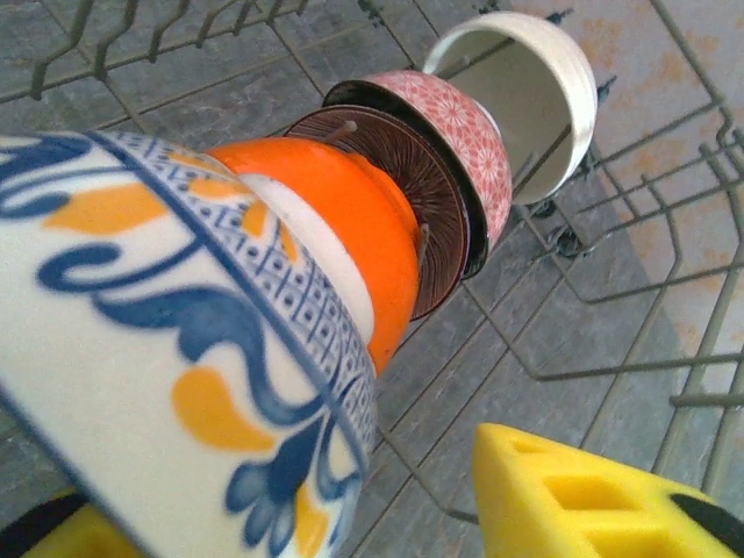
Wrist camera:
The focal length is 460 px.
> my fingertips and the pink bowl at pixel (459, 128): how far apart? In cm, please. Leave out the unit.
13.6
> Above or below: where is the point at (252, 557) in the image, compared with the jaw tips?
below
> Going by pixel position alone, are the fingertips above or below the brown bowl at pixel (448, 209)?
below
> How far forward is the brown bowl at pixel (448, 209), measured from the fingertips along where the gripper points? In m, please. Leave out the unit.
0.117
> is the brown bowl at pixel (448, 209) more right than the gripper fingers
yes
